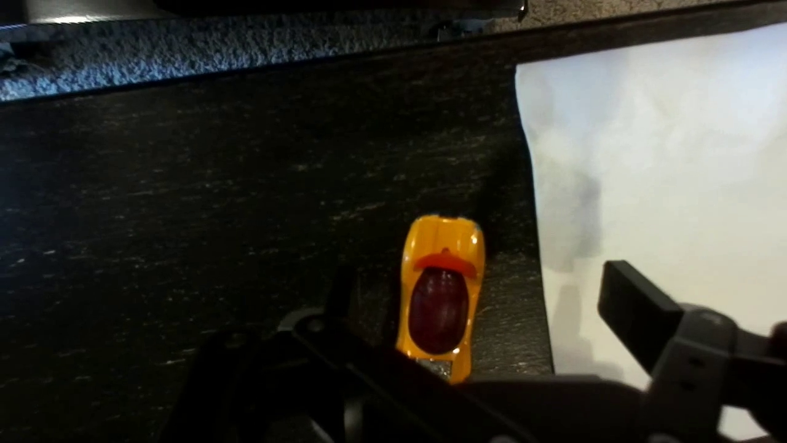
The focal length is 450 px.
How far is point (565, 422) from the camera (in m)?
0.085
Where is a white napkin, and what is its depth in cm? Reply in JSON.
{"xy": [633, 141], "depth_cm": 18.0}
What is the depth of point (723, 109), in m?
0.179
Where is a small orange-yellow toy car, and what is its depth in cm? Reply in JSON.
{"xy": [476, 246], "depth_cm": 16.5}
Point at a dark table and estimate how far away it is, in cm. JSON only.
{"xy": [184, 216], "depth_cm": 17.8}
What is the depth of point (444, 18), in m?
0.522
